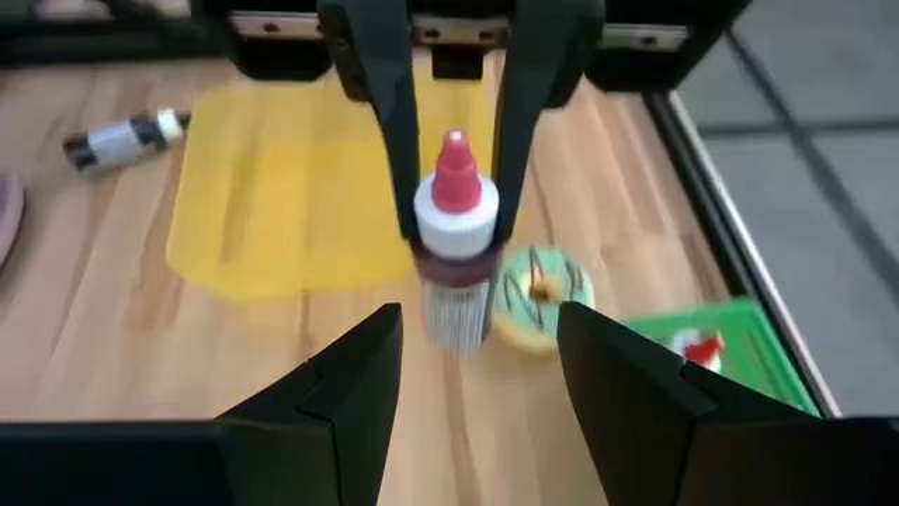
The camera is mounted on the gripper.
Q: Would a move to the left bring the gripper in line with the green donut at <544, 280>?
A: No
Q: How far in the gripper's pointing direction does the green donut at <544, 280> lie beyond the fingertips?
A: 8.8 in
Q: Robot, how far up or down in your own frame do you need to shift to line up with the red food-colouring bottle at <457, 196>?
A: 0.9 in up
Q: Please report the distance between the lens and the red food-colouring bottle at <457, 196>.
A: 5.2 in
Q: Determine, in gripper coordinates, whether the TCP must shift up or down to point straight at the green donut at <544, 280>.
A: Down
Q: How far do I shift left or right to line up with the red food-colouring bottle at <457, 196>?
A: 0.3 in left
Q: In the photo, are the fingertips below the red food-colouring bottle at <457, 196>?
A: Yes
